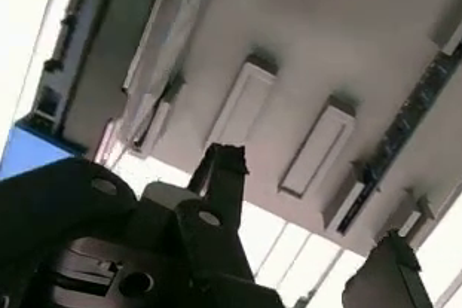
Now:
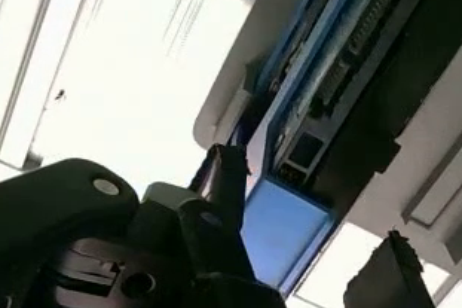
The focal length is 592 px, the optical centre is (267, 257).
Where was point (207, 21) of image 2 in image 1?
hidden
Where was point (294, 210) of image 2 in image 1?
[48, 151]
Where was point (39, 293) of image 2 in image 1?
on the gripper
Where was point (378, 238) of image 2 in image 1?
[261, 210]
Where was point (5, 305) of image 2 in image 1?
on the gripper
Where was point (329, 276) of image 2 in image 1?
hidden
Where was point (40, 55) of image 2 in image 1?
out of view
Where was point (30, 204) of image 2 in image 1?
on the gripper
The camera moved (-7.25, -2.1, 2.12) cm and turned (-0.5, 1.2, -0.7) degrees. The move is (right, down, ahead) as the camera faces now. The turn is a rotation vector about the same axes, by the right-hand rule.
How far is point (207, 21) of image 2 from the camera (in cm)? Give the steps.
Match in image 1: hidden, so can't triangulate
Estimated depth ~ 27.3 cm
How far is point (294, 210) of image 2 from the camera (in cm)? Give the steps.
Match in image 1: (48, 151)
Lens distortion: small
Without the rotation = (48, 151) rotated by (0.5, -1.2, 0.7) degrees = (35, 142)
Shift in x = 35 - 294 = -259 px
Pixels from centre = 35 - 267 = -232 px
Depth = (focal length * move right - pixels from centre * move ahead) / shift = (592 * (-7.25) - (-232) * 2.12) / (-259) = (-4292 - (-491.84)) / (-259) = -3800.16 / (-259) = 14.7 cm
